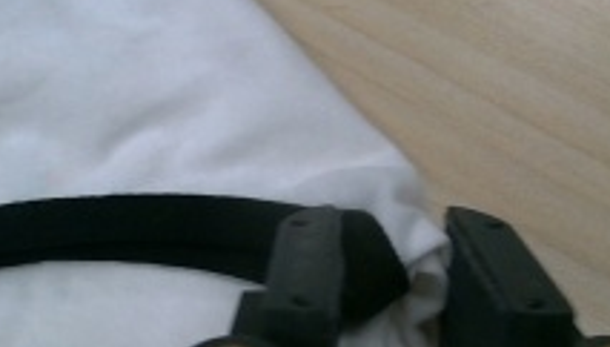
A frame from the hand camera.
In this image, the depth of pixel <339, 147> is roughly 4.1 in.
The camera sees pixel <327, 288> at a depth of 2.9 in.
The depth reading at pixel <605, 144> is 5.0 in.
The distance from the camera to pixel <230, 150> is 4.1 in.
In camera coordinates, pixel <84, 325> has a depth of 3.6 in.
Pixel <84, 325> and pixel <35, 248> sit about 0.6 in from each other.
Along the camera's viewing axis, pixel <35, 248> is 3.8 in out.
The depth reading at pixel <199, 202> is 3.8 in.
